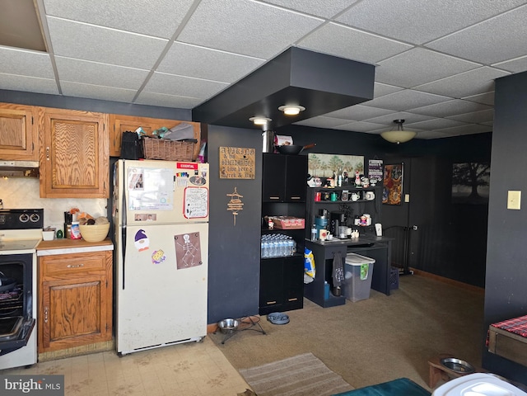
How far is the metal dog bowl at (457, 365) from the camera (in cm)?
267.2
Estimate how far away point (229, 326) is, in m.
3.533
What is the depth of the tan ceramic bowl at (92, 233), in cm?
315.2
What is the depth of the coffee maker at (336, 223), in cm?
481.2
